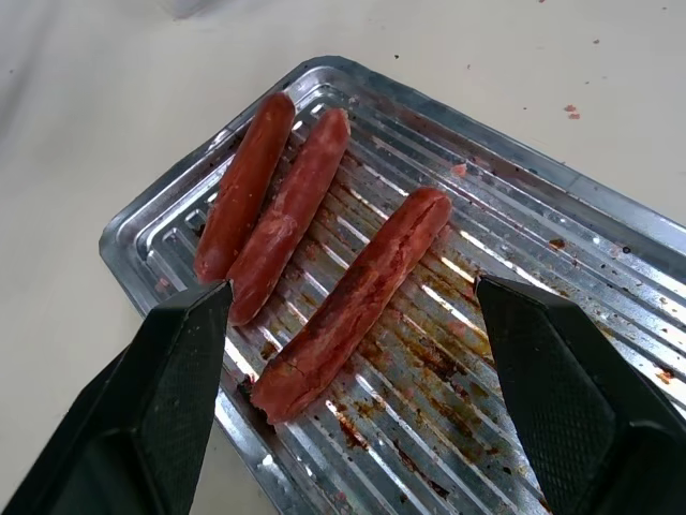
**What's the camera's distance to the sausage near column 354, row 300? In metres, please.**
0.127 metres

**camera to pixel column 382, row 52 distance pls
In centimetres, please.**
20.8 centimetres

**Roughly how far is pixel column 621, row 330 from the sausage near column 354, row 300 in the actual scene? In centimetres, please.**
7.7 centimetres

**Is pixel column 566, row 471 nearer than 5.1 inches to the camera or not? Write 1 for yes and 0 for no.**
1

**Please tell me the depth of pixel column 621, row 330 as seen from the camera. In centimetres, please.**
11.9 centimetres

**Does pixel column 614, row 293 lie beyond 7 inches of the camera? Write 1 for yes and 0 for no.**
0

